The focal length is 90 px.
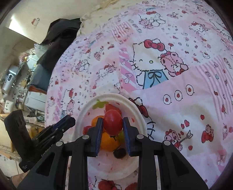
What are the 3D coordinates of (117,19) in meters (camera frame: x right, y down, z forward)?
(0.026, -0.391, 0.329)

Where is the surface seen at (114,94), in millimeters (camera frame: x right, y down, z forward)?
(2, -6, 189)

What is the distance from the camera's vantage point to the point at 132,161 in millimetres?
130

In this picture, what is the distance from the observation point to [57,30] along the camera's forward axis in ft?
2.218

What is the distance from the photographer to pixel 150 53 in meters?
0.169

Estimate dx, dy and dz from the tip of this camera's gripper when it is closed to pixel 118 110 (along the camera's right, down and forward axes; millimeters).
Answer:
(11, -10, 51)

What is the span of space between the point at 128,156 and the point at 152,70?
17.5cm

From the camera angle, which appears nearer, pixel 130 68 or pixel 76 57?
pixel 130 68

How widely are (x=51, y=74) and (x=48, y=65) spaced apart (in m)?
0.081

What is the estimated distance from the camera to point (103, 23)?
0.473 meters

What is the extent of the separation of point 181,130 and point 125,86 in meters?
0.130

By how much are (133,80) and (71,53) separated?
1.552ft

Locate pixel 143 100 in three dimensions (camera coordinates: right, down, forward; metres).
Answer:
(0.052, 0.005, 0.146)

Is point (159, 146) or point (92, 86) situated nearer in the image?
point (159, 146)

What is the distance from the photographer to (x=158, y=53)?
157mm

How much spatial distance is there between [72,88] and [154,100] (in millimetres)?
303

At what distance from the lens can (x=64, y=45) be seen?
2.266 feet

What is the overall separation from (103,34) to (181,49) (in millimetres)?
350

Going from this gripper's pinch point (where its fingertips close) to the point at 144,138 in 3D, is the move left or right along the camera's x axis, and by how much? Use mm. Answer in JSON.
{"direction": "right", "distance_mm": 28}

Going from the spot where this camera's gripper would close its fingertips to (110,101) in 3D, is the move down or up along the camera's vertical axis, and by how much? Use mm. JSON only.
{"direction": "up", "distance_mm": 26}

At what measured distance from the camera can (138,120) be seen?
0.148 meters

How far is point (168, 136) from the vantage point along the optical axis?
115 millimetres

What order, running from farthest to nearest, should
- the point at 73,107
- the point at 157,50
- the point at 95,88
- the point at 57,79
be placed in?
the point at 57,79 > the point at 73,107 > the point at 95,88 > the point at 157,50

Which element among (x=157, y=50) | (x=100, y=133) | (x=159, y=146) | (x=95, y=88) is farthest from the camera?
(x=95, y=88)

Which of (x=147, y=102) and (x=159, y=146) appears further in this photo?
(x=147, y=102)

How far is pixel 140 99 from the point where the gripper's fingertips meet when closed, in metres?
0.059

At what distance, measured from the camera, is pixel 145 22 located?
0.207 meters
